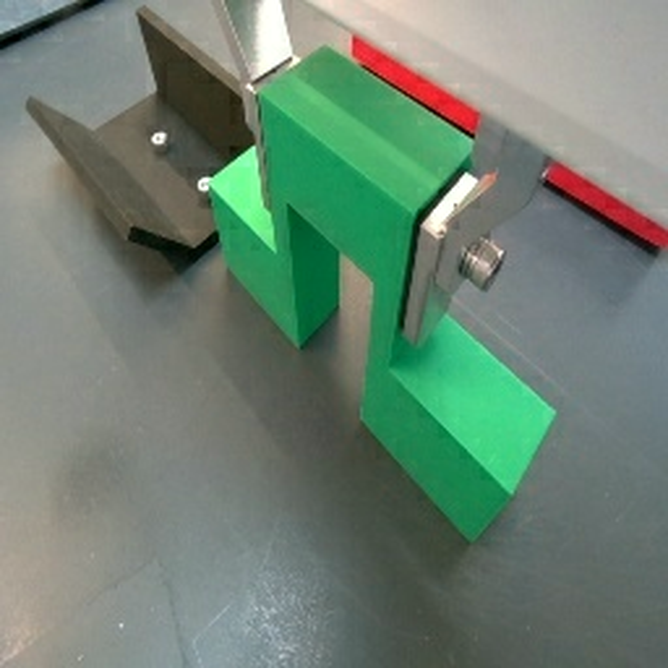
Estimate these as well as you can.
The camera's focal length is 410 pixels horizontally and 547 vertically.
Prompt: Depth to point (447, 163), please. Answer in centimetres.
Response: 11.2 cm from the camera.

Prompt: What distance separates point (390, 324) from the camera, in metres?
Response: I'd estimate 0.134 m.

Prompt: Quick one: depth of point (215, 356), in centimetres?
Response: Somewhere near 20.3 cm.

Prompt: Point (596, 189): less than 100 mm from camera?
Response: no

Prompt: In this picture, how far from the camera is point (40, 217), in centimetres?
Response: 24.9 cm or so.

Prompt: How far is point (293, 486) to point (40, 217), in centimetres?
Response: Roughly 20.6 cm.

